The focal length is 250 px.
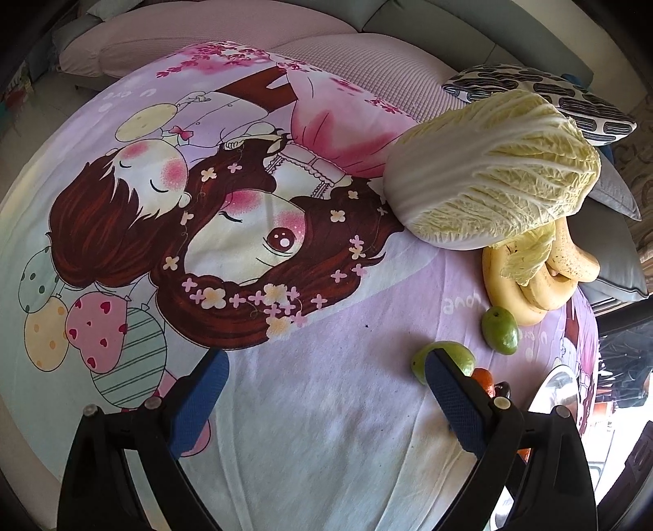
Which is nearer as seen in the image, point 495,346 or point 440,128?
point 440,128

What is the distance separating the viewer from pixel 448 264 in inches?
8.48

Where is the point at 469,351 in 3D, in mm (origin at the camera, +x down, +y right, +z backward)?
(55, 112, -166)

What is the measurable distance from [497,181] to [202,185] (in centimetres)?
20.9

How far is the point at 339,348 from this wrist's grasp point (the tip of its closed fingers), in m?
0.042

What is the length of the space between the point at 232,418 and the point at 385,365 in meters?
0.114

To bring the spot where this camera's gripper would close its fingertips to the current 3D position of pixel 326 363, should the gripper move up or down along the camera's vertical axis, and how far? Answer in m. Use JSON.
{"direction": "down", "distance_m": 0.021}

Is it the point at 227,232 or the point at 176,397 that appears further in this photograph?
the point at 227,232

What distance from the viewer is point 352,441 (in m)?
0.151

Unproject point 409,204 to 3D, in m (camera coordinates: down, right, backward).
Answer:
(-0.058, 0.064, -0.177)

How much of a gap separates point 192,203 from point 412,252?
7.42 inches

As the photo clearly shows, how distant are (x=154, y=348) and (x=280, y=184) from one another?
15.7cm

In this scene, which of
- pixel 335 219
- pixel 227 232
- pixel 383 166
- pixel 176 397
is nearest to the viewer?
pixel 176 397

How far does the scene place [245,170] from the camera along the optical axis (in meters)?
0.185

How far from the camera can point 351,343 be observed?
0.173 m

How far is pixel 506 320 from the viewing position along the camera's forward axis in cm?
18.8

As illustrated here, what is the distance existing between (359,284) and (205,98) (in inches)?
9.92

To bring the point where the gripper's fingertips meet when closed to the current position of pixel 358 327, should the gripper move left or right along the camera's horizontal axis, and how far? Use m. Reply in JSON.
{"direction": "right", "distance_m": 0.024}

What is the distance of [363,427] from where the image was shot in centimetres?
15.6

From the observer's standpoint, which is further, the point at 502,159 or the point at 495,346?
the point at 495,346

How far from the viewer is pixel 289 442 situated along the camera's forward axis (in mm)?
140

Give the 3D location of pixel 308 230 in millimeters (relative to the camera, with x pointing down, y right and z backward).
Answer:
(-38, -13, -188)

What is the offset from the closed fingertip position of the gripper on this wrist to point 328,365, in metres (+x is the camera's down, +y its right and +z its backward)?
(0.023, 0.002, -0.033)

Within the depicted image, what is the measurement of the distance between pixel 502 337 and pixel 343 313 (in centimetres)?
15.6

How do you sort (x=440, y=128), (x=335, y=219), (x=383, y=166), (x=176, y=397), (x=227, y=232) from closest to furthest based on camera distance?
(x=176, y=397) → (x=440, y=128) → (x=227, y=232) → (x=335, y=219) → (x=383, y=166)

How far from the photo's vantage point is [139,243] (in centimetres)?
15.2

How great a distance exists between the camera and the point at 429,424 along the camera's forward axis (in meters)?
0.169
